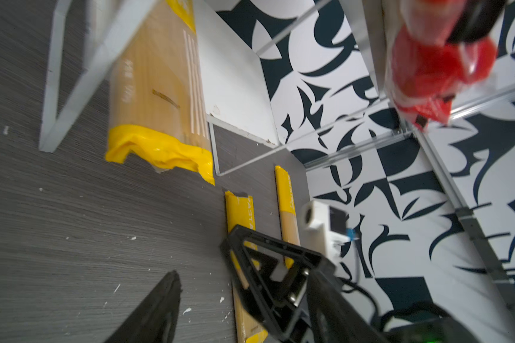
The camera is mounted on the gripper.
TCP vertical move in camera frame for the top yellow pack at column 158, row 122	Up
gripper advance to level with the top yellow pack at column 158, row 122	8 cm
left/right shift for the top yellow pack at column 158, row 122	Left 6 cm
